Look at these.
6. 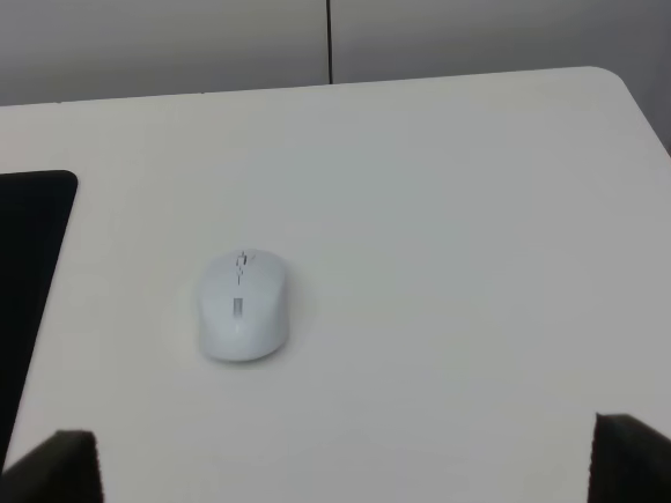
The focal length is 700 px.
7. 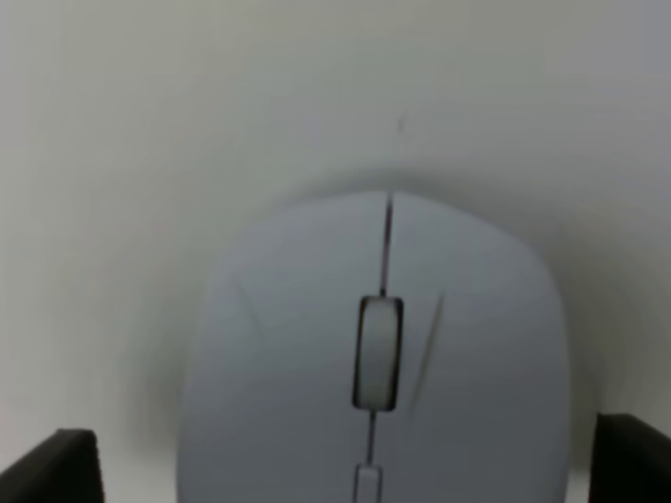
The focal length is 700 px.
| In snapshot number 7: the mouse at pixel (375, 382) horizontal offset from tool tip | 0.5 cm right |
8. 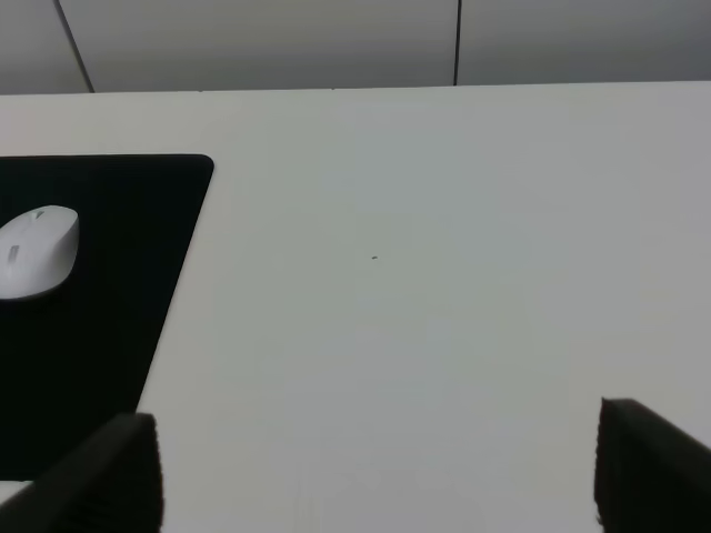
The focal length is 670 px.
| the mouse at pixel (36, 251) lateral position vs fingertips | 22.5 cm left |
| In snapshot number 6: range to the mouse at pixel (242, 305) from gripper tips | 34.8 cm |
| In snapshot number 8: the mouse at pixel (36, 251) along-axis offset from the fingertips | 36.9 cm |
